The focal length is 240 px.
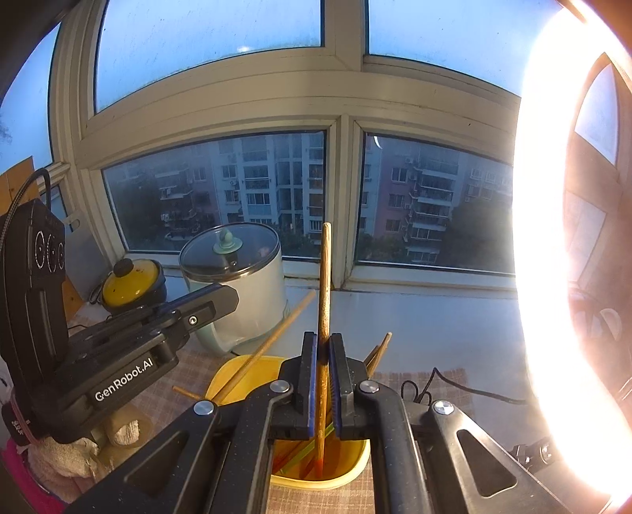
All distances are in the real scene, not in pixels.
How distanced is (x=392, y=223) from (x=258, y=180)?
11.34 inches

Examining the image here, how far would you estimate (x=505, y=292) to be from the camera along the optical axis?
49.4 cm

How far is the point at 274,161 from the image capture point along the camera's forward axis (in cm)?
42.6

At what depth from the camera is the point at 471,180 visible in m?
0.392

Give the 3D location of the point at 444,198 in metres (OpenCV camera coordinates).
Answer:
(0.255, -0.155, 0.427)

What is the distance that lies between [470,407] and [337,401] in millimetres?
344

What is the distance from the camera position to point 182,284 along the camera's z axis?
0.518 metres

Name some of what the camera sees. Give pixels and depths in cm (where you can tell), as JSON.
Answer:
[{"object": "black cable", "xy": [454, 383]}, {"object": "holder", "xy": [253, 378], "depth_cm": 22.1}]

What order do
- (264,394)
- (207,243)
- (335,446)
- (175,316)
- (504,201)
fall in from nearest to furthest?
(264,394)
(175,316)
(335,446)
(207,243)
(504,201)

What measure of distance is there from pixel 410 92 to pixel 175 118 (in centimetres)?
40.0

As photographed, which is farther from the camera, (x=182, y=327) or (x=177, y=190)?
(x=177, y=190)

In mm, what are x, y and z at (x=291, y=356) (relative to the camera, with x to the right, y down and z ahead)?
(-44, 133, 380)

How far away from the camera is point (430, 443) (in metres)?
0.058

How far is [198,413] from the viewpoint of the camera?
0.205 feet

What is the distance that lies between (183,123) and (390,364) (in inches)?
21.81

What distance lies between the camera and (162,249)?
0.587 meters

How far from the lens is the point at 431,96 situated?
267 mm

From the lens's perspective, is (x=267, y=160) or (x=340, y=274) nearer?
(x=267, y=160)
